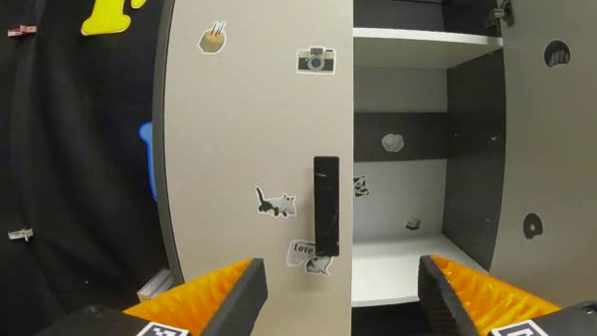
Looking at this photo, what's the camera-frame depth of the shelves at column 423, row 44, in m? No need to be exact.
0.42 metres.
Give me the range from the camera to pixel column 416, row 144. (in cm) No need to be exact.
73 centimetres.
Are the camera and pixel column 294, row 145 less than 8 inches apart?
No.
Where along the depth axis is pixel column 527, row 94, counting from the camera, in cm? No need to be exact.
35 centimetres.
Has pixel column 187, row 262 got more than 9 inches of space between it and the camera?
Yes.
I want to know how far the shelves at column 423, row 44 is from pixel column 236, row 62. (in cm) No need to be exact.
28 centimetres.
